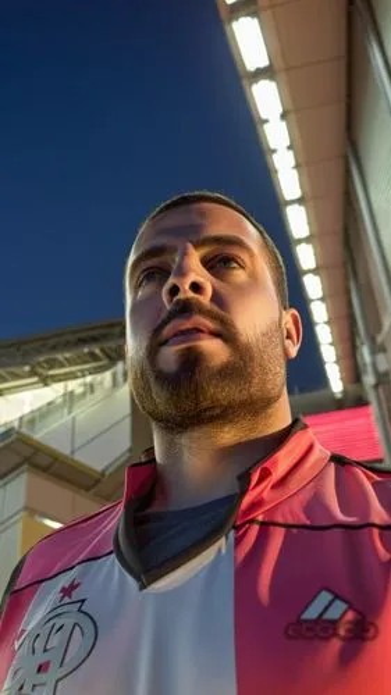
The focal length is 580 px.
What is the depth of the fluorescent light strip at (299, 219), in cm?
587.9
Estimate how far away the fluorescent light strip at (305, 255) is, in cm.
635.2
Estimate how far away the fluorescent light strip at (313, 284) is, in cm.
680.5
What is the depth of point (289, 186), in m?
5.45
